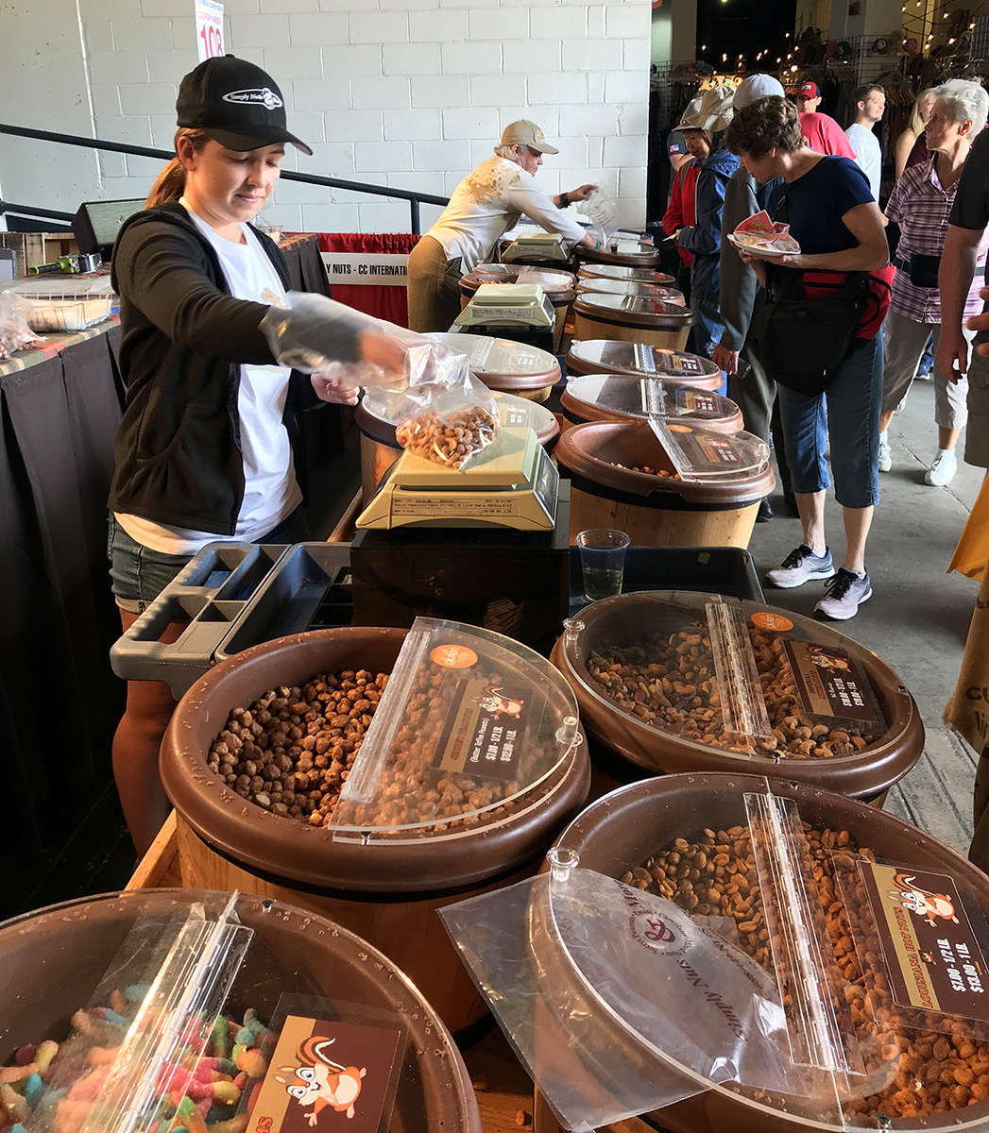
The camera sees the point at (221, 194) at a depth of 7 ft.
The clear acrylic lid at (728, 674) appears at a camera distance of 6 ft.
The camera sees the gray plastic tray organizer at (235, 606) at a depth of 6 ft.
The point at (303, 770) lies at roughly 5 ft from the camera.
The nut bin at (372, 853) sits 4 ft from the camera.
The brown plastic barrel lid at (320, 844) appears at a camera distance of 5 ft.
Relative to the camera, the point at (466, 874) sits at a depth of 5 ft.
